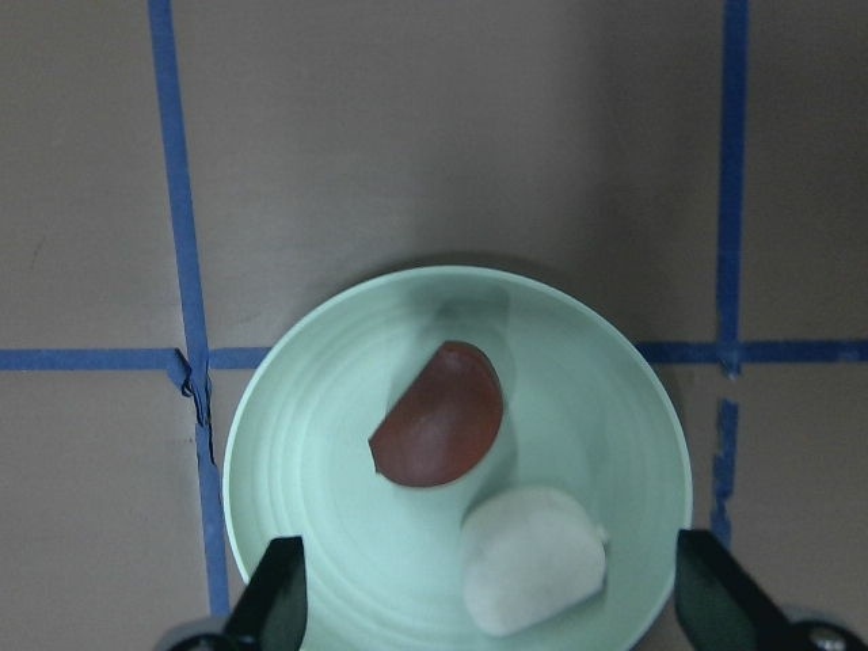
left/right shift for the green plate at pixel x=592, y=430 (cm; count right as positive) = 5.5
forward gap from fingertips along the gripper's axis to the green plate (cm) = 12.0
